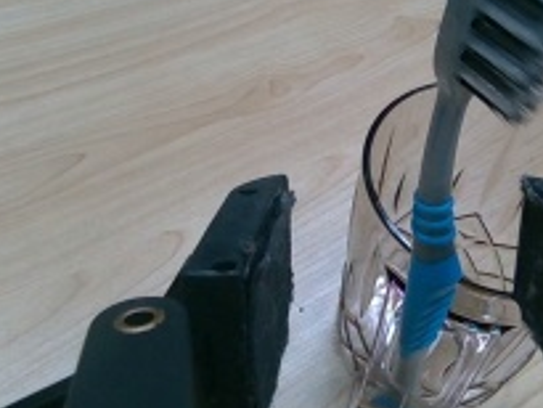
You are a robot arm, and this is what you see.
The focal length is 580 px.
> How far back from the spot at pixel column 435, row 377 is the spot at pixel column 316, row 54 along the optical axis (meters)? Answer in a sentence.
The spot at pixel column 316, row 54 is 0.197 meters farther back.
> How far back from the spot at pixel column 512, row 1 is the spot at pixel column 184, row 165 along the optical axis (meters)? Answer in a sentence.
The spot at pixel column 184, row 165 is 0.209 meters farther back.
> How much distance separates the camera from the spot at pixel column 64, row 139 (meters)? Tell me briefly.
Its depth is about 0.288 meters.
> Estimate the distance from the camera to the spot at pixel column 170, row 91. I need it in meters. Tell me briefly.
I'd say 0.310 meters.
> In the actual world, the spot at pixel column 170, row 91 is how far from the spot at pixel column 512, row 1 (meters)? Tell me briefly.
Just about 0.256 meters.
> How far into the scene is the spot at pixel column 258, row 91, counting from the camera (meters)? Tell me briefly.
I'd estimate 0.313 meters.
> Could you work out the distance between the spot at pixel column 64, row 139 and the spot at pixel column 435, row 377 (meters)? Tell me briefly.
Straight line: 0.217 meters.
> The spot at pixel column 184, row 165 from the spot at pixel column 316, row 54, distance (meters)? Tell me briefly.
It's about 0.111 meters.
